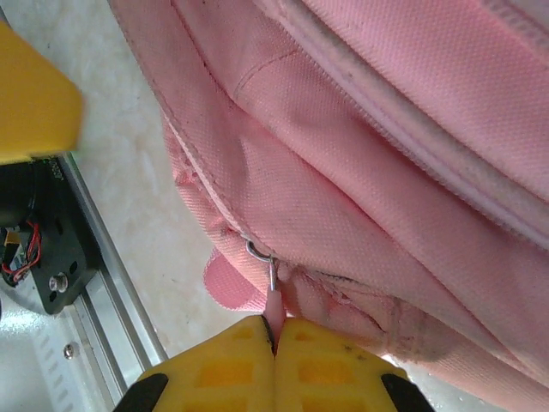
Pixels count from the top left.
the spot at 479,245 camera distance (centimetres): 8.5
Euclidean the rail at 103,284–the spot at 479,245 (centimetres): 22.4
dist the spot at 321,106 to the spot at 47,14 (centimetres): 30.1
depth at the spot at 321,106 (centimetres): 9.4
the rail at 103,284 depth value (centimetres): 22.7
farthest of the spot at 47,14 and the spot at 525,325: spot at 47,14
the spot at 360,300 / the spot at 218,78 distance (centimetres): 7.9
